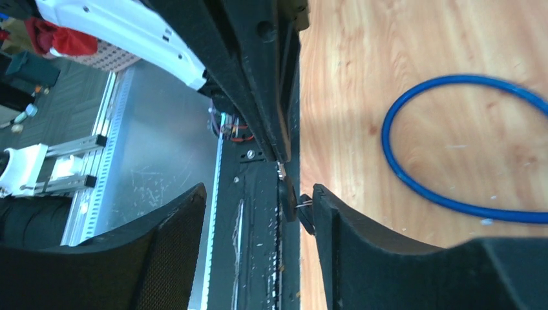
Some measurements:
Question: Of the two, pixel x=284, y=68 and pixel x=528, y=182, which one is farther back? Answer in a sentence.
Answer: Pixel x=528, y=182 sits farther back.

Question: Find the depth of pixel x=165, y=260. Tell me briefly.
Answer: Close to 8.9 cm.

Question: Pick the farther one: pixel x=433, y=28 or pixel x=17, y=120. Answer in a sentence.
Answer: Pixel x=17, y=120 sits farther back.

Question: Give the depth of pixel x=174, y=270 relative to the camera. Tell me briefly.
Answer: About 9.7 cm.

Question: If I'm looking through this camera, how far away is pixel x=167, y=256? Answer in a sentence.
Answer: I'd estimate 9.0 cm.

